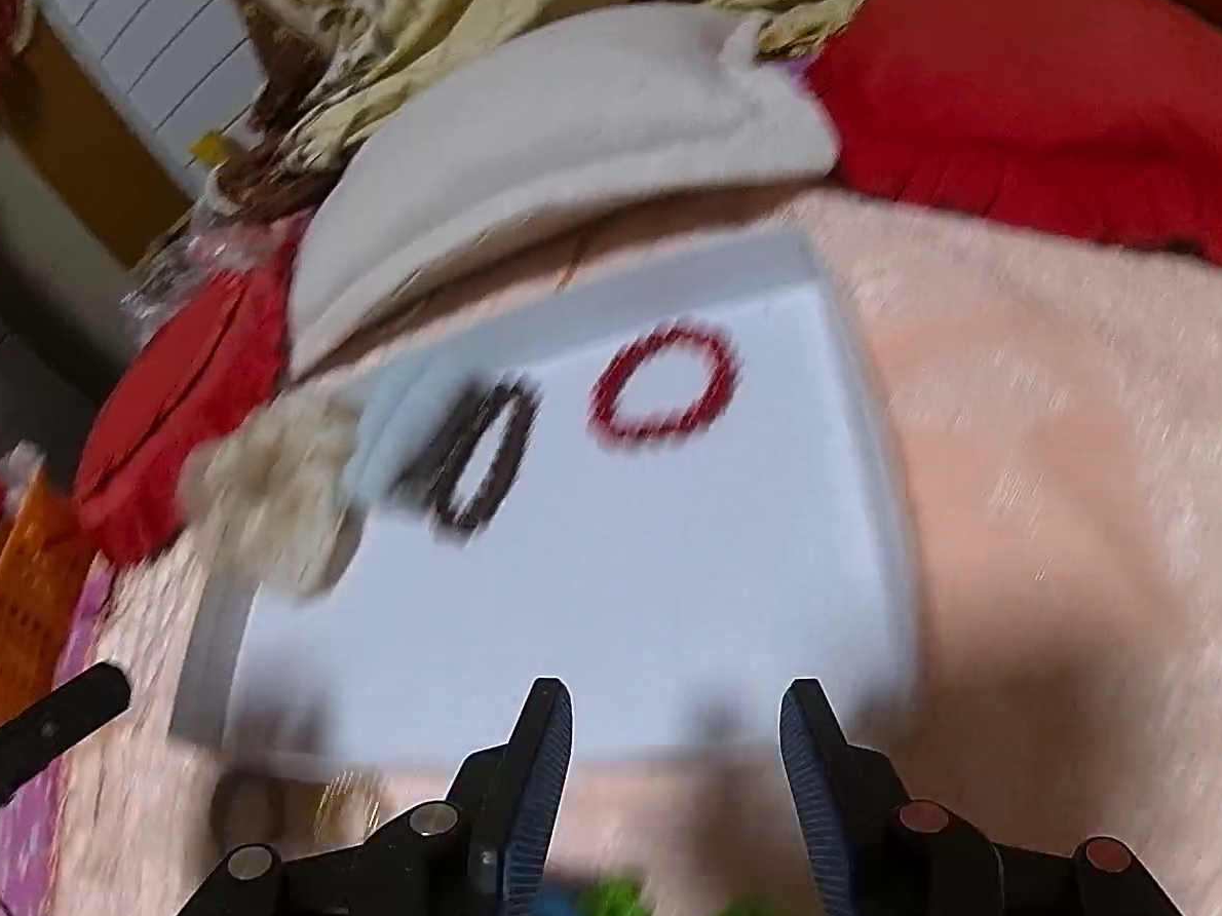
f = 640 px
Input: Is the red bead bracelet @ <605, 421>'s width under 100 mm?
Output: Yep
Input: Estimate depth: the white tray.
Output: Approximately 214 mm
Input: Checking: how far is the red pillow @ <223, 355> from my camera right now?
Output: Approximately 369 mm
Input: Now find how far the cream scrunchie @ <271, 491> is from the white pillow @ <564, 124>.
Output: Approximately 251 mm
